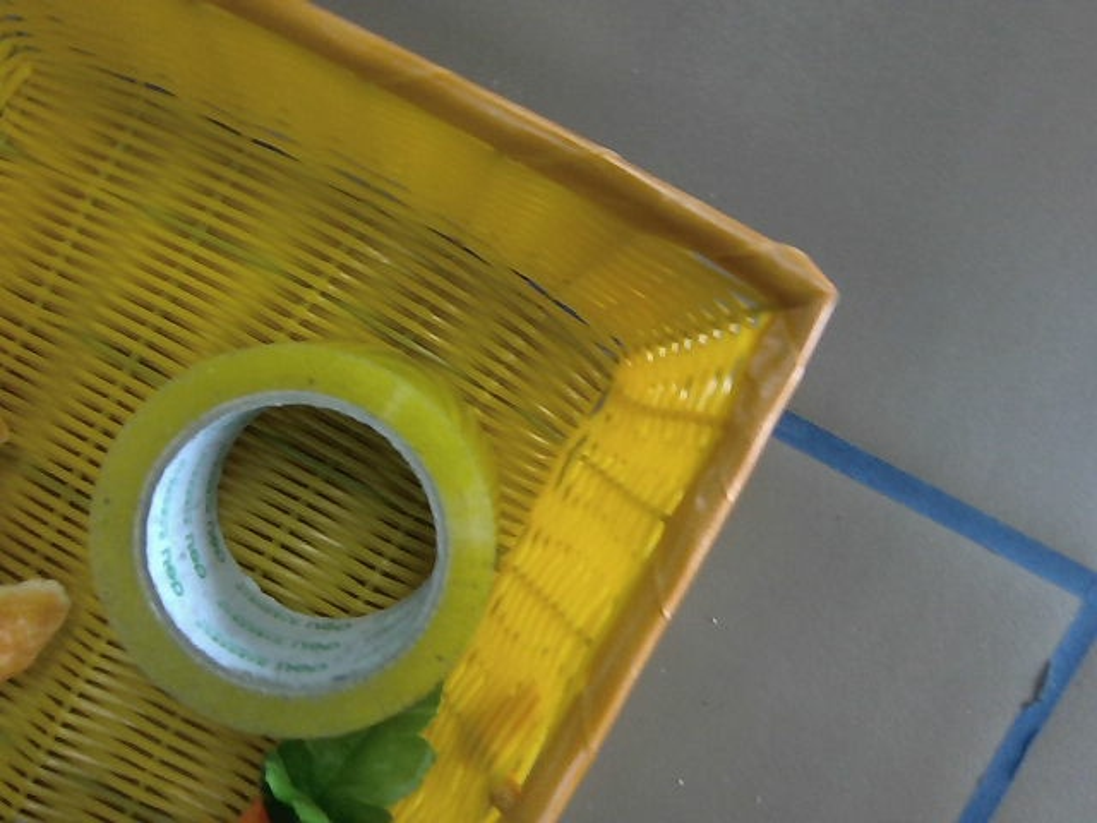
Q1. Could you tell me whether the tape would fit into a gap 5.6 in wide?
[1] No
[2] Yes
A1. 2

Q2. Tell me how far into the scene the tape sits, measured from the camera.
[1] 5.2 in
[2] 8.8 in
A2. 2

